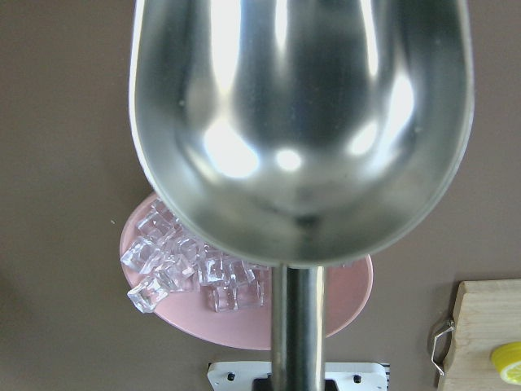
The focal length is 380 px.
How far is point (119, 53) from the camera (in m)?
0.298
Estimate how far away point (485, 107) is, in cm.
29.1
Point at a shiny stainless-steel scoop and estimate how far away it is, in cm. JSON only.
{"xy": [301, 128], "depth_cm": 12.2}
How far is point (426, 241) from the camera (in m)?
0.378
